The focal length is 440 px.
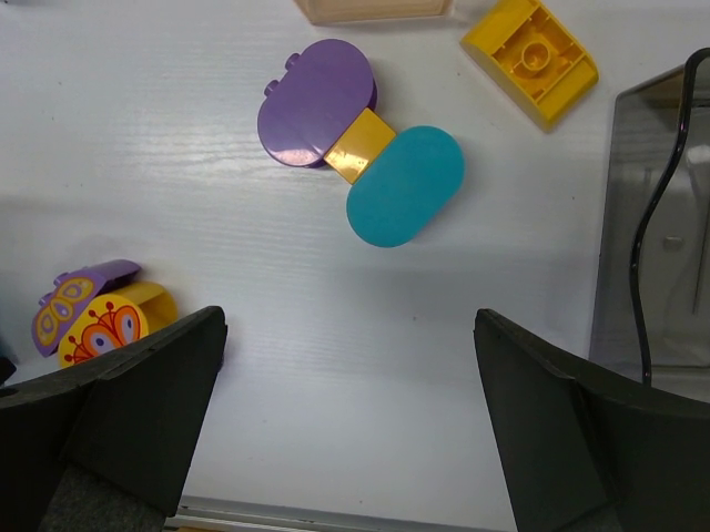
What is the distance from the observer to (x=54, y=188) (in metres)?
0.253

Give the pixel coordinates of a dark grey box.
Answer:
(655,222)

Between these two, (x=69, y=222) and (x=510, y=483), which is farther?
(x=69, y=222)

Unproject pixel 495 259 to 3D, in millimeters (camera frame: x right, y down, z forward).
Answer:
(71, -2, 237)

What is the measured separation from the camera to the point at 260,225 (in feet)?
0.806

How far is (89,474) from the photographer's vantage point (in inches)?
3.09

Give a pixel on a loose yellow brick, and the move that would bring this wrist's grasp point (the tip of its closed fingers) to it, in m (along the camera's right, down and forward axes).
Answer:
(530, 58), offset (0.083, -0.114, 0.051)

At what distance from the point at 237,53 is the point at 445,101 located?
11.2cm

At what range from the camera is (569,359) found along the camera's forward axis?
9.7cm

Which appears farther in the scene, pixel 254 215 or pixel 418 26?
pixel 254 215

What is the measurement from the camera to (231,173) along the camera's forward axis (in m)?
0.241

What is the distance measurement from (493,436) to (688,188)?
172 mm

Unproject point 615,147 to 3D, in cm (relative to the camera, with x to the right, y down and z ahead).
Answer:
(12.8, -5.9, 22.0)

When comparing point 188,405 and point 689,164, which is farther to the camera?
point 689,164

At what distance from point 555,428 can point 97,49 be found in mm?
280

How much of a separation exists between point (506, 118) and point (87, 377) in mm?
211

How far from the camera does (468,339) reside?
0.248m

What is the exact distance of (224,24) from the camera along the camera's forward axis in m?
0.227

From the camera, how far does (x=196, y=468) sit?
11.10 inches
